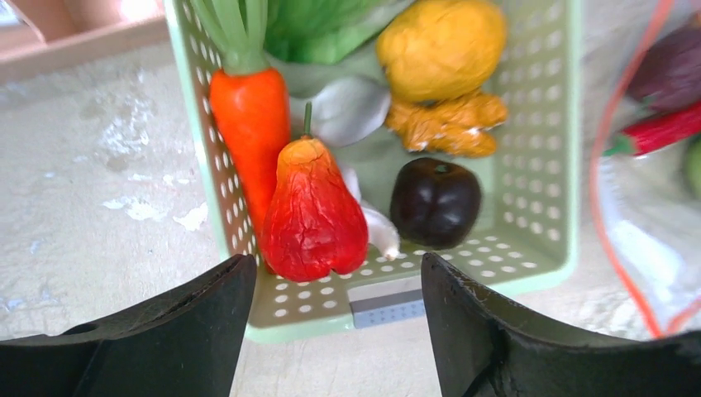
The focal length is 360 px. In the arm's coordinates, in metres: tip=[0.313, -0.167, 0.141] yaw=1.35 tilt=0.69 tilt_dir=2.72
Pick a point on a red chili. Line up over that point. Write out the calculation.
Red chili: pixel (663, 130)
Where the gripper would land: (329, 236)
Offset right in the picture: about 0.269 m
Offset up in the picture: about 0.058 m
Picture right, in the arm's axes = (cos(yaw), sin(yaw)) = (cos(1.35), sin(1.35)) = (0.219, 0.976)
Picture up, in the arm's axes = (-sin(yaw), cos(yaw)) = (-0.976, 0.219)
Move = offset right * picture right + offset up * picture up = 0.269 * (0.219, 0.976) + 0.058 * (-0.976, 0.219) = (0.002, 0.275) m
Goal = tip + move = (0.313, -0.167) + (0.002, 0.275) = (0.315, 0.108) m
Distance to move = sqrt(0.002^2 + 0.275^2) = 0.275 m
Lined up before the move (within 0.02 m)? 0.275 >= 0.02, so no
